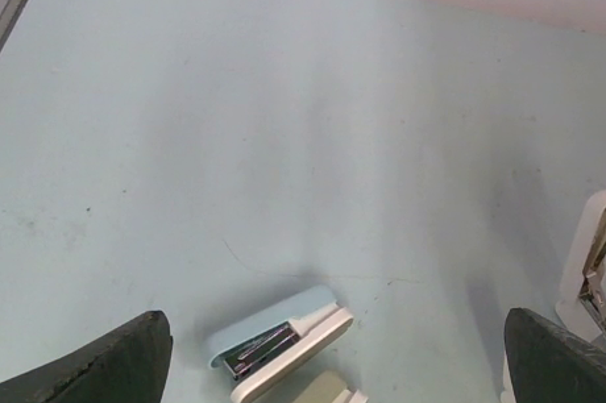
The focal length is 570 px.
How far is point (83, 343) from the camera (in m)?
0.395
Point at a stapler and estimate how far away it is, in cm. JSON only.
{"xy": [262, 347], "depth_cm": 39.0}
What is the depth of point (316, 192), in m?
0.499
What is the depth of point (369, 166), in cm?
52.6
